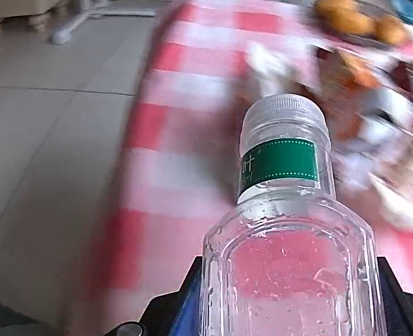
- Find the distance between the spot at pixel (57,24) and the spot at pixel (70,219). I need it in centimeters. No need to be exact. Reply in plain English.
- I get 104 cm.
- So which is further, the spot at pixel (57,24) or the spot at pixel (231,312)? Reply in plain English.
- Looks like the spot at pixel (57,24).
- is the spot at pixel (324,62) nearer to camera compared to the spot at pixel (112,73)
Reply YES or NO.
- YES.
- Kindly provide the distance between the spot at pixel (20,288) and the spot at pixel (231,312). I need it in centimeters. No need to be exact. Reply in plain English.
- That's roughly 67 cm.
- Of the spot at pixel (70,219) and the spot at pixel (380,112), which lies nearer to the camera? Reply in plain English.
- I'd say the spot at pixel (380,112).
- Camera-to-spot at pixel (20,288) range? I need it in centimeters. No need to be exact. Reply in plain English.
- Close to 60 cm.
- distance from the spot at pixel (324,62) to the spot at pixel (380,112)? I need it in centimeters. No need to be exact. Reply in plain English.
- Looks like 8 cm.
